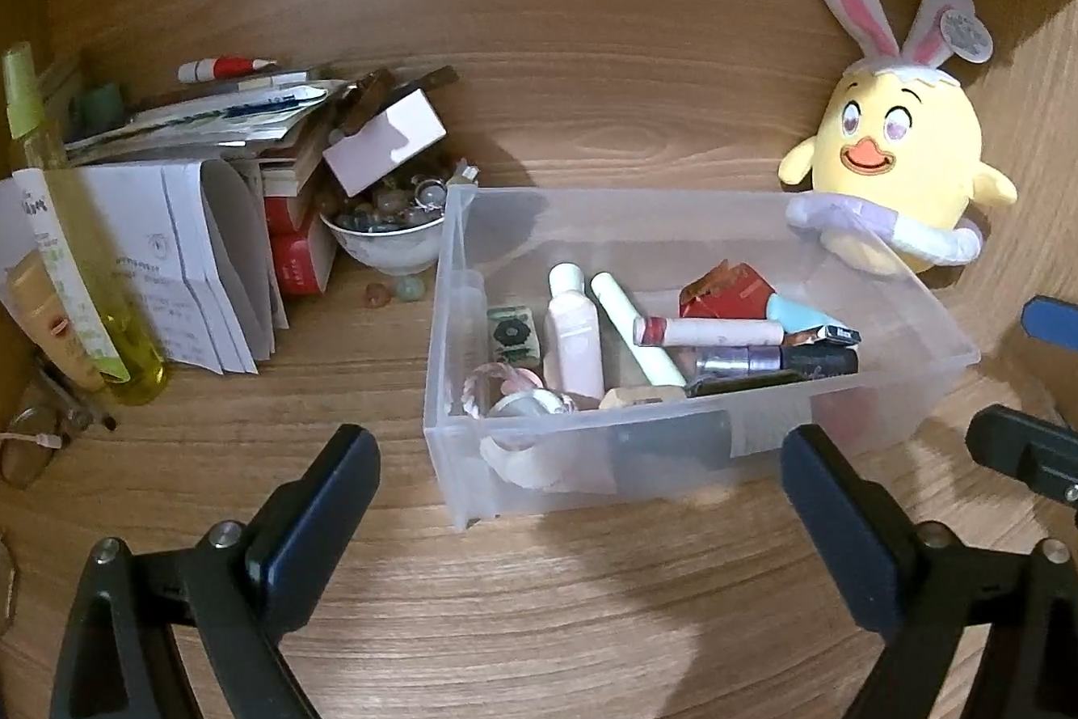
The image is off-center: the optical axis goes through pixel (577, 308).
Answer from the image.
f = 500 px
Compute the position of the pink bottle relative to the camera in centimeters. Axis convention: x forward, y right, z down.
27.6, -0.5, 1.5
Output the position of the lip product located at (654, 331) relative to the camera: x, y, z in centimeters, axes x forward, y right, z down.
25.2, 3.8, 2.1
